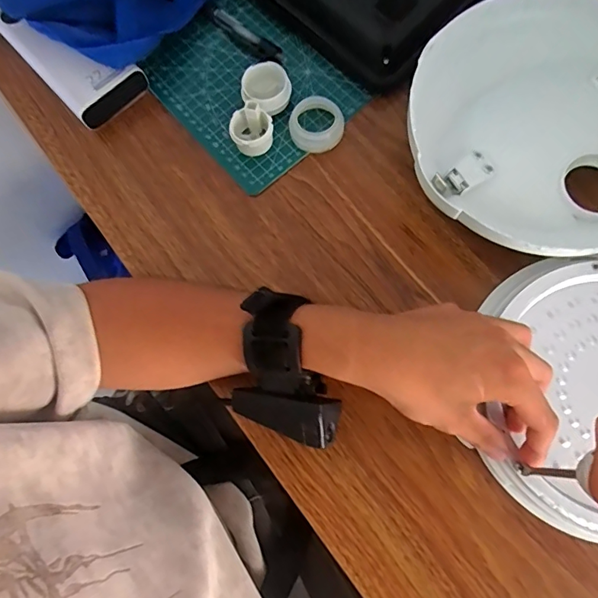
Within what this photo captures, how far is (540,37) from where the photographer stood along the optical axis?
1.162 ft

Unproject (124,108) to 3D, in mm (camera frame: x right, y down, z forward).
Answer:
(-151, -165, 398)

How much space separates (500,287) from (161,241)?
26.9 cm

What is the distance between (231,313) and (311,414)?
7.9cm

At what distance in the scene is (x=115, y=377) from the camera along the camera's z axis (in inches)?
12.52

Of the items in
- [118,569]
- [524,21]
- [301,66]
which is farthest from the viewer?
[301,66]

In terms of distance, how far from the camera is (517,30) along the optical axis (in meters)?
0.354

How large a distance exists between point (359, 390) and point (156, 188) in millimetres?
234

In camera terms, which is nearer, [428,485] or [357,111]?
[428,485]

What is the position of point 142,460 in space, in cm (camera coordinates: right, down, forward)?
(-12.2, 12.6, 35.8)

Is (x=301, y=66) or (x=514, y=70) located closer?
(x=514, y=70)

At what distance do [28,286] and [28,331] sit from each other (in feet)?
0.113

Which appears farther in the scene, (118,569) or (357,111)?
(357,111)

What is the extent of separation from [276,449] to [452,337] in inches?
5.89

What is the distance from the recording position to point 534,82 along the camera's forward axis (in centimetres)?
35.7

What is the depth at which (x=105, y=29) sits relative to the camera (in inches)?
15.34

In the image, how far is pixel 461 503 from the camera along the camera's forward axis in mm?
317

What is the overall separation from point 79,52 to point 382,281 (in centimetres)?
31.2

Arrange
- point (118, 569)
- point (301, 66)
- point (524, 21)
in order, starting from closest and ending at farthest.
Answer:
point (118, 569) < point (524, 21) < point (301, 66)

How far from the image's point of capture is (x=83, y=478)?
0.290 m

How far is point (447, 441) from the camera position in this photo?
1.073 ft

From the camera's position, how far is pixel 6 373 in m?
0.256

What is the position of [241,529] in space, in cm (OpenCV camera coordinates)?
(-5.2, 20.6, 41.2)
